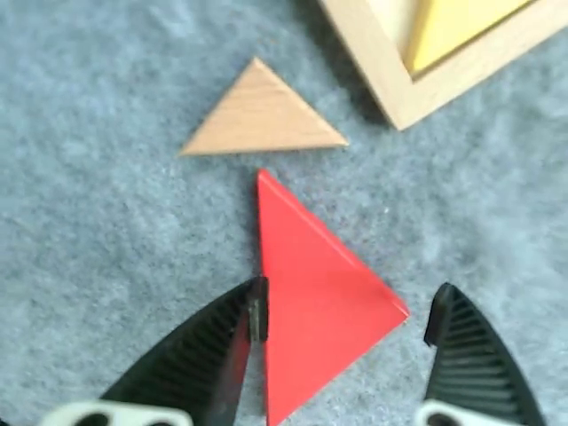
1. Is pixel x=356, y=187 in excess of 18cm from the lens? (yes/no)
No
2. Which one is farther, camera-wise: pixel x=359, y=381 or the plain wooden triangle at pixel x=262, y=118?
Pixel x=359, y=381
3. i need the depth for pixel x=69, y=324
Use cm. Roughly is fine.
14cm
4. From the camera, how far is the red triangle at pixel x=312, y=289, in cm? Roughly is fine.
13cm
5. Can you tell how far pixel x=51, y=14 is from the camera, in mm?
108mm
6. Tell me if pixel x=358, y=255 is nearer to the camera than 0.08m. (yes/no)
No
